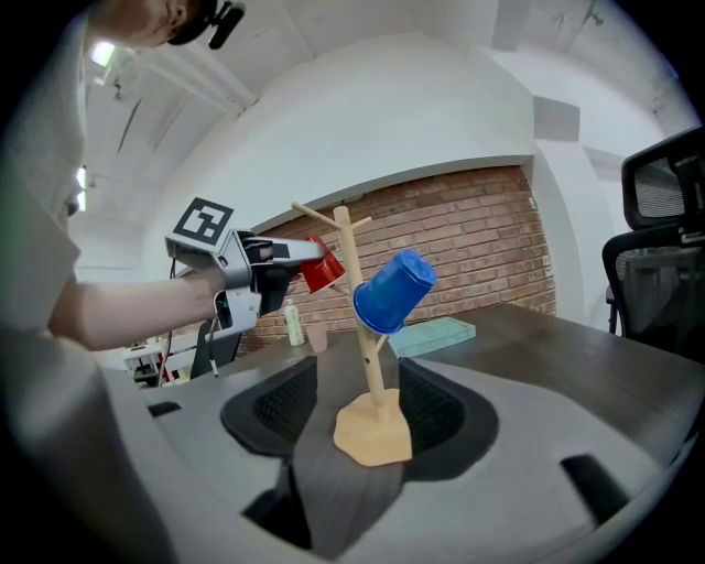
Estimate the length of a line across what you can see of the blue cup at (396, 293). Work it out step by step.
Actual span: about 5.1 cm
Edges: (377, 274), (412, 309)
Apparent span = sqrt((412 - 377)^2 + (309 - 274)^2) = 49 px
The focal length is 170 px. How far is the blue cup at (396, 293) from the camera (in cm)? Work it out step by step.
Depth = focal length * actual span / apparent span = 170 * 5.1 / 49 = 17.7 cm
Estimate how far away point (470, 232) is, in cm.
68.0
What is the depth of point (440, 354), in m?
0.393
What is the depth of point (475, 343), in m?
0.387
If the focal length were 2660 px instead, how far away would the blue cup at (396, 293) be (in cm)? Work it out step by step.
Depth = focal length * actual span / apparent span = 2660 * 5.1 / 49 = 276.9 cm
